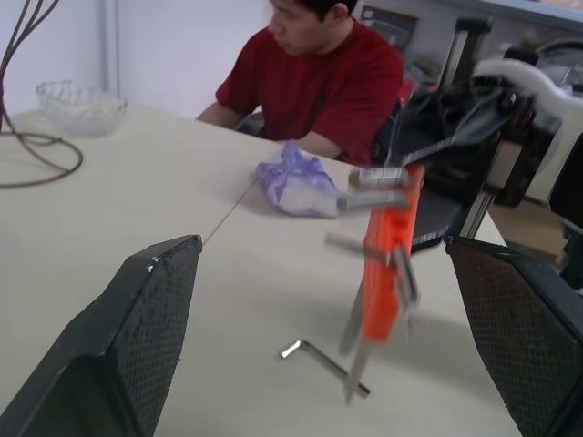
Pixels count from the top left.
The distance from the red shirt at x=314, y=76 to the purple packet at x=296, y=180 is 19.8 inches.
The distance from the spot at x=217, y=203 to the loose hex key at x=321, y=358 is 9.7 inches.
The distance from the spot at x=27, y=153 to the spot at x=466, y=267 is 21.8 inches.
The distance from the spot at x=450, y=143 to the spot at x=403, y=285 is 2.4 inches.
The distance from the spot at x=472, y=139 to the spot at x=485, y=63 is 1.8 inches.
